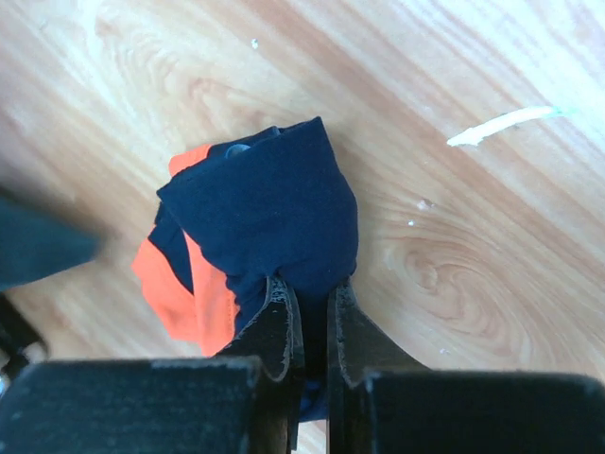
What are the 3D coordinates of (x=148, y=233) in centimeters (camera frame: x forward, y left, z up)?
(20.2, 7.4, -0.3)

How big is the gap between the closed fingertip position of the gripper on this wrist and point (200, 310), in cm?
5.2

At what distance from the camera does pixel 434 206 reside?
13.5cm

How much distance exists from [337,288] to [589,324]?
84 mm

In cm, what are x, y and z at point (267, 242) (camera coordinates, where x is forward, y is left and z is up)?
(12.4, 1.0, -0.5)

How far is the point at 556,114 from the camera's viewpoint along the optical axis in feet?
0.360

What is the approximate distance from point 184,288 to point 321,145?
3.96 inches

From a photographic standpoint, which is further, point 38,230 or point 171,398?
point 38,230

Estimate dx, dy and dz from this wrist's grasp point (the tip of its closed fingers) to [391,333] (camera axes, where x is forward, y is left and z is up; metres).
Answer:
(0.012, -0.030, -0.024)

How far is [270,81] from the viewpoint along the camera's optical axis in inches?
5.69

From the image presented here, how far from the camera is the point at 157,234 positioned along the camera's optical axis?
0.183 m

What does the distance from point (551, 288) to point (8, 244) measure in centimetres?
23.2

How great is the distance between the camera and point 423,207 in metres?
0.137

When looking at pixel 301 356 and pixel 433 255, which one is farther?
pixel 433 255

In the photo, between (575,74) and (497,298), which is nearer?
(575,74)

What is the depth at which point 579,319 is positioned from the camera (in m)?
0.127

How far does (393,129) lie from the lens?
0.431 ft

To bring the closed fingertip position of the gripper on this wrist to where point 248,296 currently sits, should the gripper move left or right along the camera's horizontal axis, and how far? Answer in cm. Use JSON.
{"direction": "left", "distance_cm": 2.3}

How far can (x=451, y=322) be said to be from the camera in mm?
148

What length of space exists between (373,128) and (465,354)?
9.0cm

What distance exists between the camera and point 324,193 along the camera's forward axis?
122 mm

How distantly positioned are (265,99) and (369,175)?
0.046 meters

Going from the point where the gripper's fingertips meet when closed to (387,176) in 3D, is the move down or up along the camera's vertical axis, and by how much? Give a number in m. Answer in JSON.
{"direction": "up", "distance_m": 0.036}

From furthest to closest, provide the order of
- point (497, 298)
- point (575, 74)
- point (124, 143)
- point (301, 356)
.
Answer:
point (124, 143), point (497, 298), point (575, 74), point (301, 356)

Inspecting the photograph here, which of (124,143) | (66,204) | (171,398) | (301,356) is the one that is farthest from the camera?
(66,204)

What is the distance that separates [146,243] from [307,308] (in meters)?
0.107

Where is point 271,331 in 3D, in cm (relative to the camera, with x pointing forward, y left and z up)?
(9.0, 0.7, -2.3)
